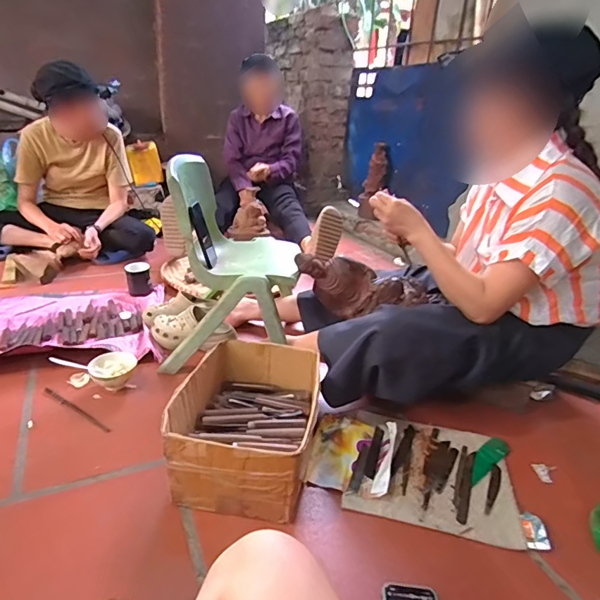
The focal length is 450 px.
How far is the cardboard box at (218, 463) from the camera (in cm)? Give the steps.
Edges: (239, 340), (241, 517)
Actual size ≈ 34.1 cm
Size in the image = √((241 − 239)² + (517 − 340)²) = 177 px
Depth = focal length × actual size ÷ size in the image = 450 × 34.1 ÷ 177 = 86.7 cm
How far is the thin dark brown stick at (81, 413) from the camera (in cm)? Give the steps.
Edges: (44, 388), (110, 431)
Actual size ≈ 17.4 cm
Size in the image = √((110 − 44)² + (431 − 388)²) = 79 px
Depth = focal length × actual size ÷ size in the image = 450 × 17.4 ÷ 79 = 99.1 cm
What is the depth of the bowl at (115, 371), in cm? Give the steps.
Edges: (87, 366), (136, 366)
Actual size ≈ 11.5 cm
Size in the image = 136 − 87 = 49 px
Depth = focal length × actual size ÷ size in the image = 450 × 11.5 ÷ 49 = 105.6 cm
